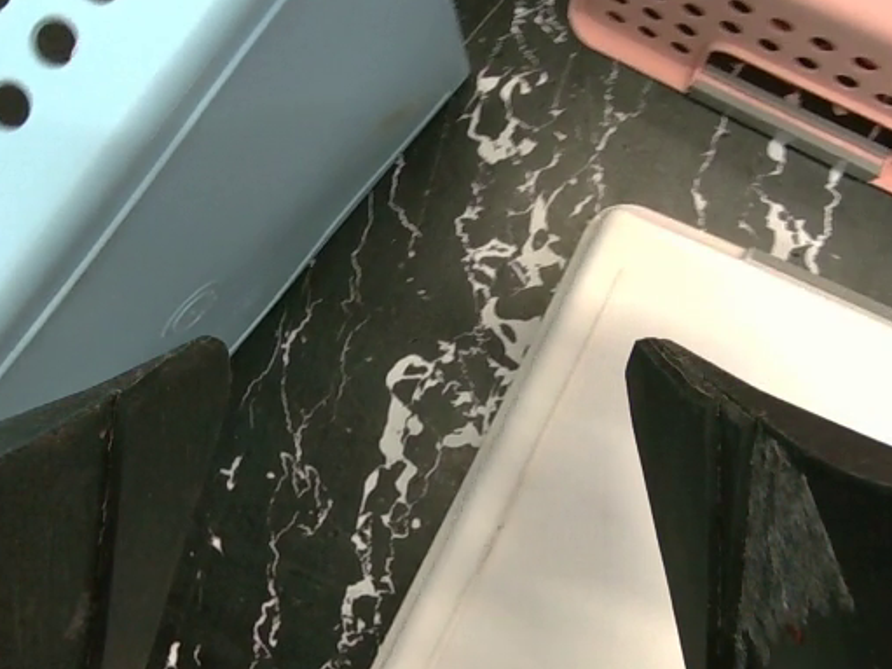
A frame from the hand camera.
- Please estimate how far the large container at pixel (x=177, y=49) lies ahead of the gripper tips along its pointing axis. Roughly is fine.
- 30 mm more.
- Determine whether the large container at pixel (x=177, y=49) is positioned to the right of the gripper in the frame. Reply YES or NO.
- NO
